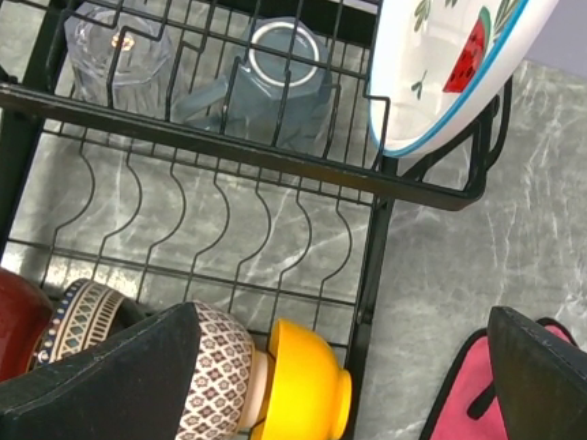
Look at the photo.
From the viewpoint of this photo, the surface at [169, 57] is 390 mm away.
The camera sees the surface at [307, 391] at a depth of 349 mm.
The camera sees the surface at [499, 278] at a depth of 496 mm.
